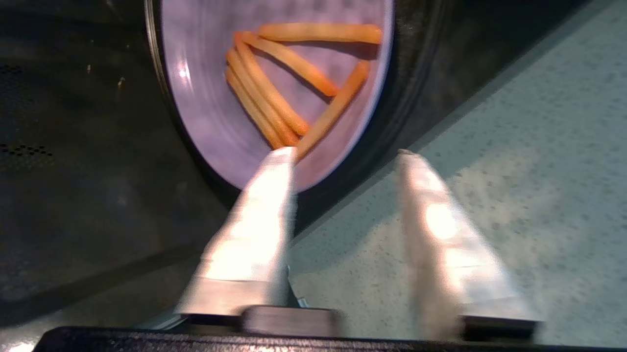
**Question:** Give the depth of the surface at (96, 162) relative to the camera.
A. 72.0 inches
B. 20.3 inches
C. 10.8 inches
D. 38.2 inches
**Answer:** C.

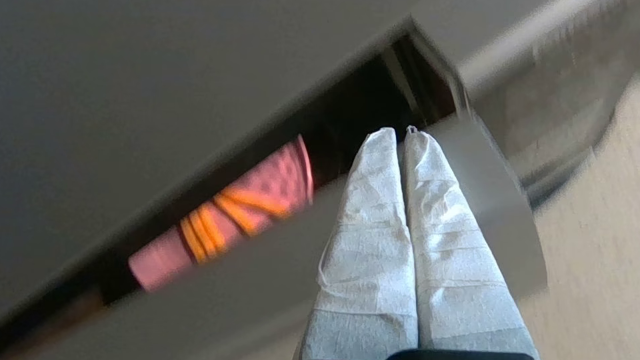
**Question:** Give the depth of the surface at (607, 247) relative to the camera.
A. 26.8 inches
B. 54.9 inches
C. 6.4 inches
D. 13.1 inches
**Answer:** D.

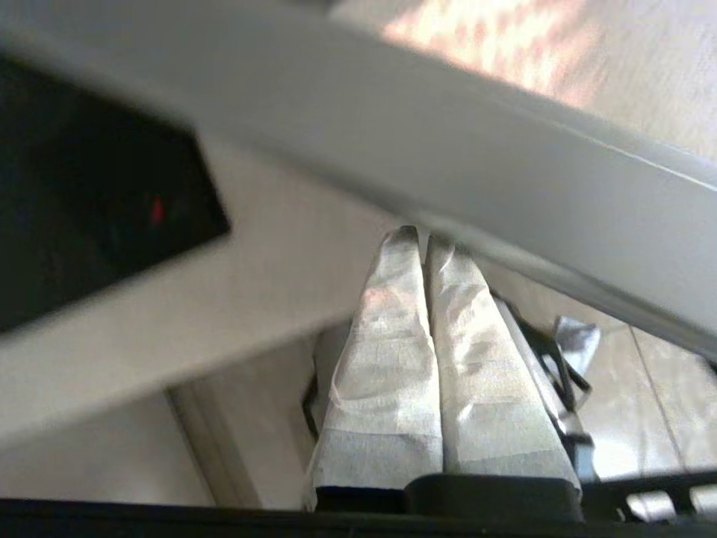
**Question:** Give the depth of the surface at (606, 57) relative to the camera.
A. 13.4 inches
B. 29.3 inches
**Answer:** A.

